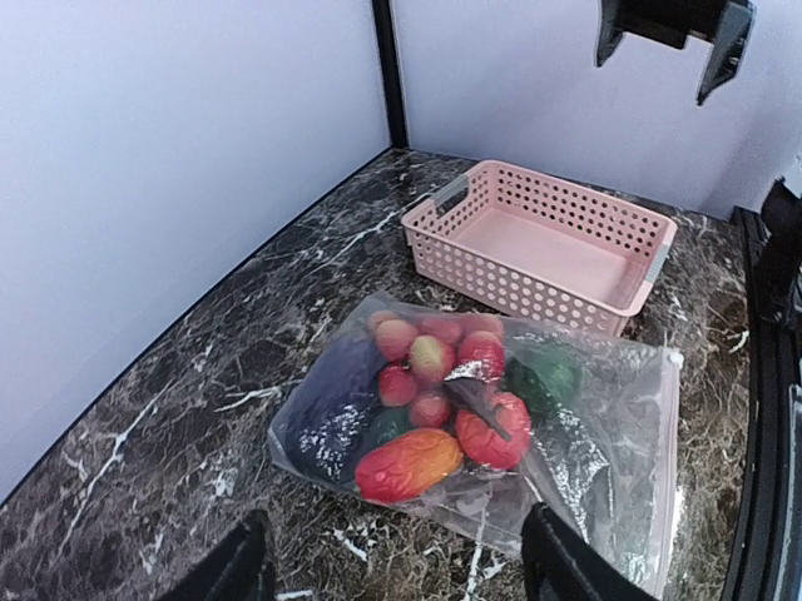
<question>Estimate the distance from the fingertips to the red food at (399, 470). (Unit: inches) No need to be exact.</question>
<answer>8</answer>
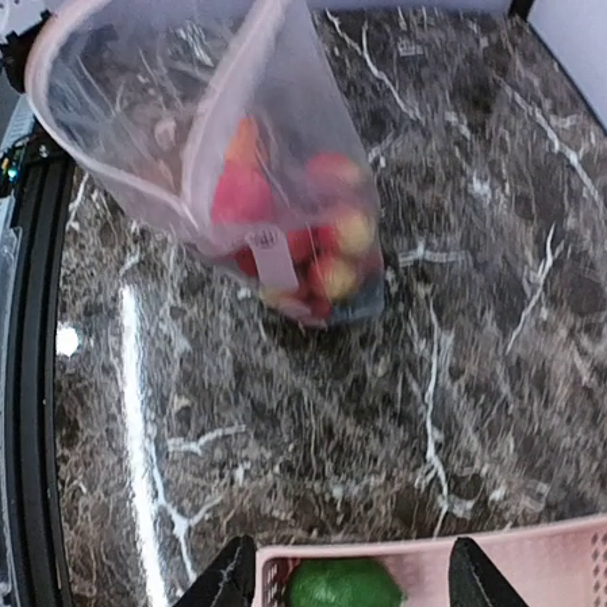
<question>Estimate the distance from the fingertips to the green fruit. (Unit: inches) No need to be exact.</question>
<answer>9</answer>
